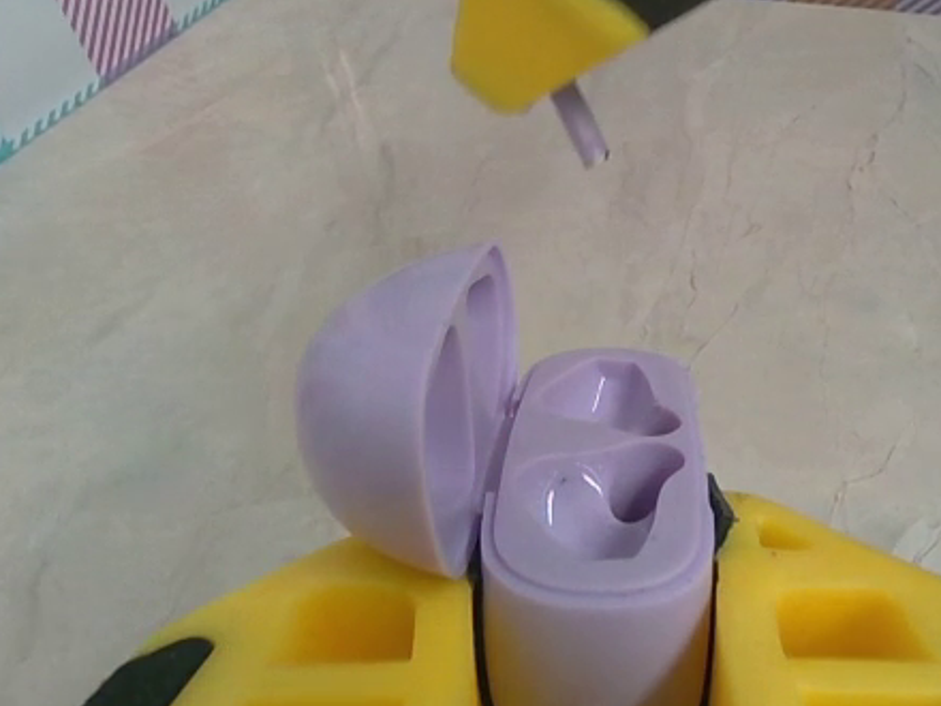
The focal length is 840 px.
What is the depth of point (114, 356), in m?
0.41
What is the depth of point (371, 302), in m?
0.07
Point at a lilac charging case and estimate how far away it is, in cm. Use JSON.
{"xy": [574, 465], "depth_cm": 7.8}
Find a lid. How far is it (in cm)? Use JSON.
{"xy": [407, 377], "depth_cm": 6.4}
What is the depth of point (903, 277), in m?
0.40
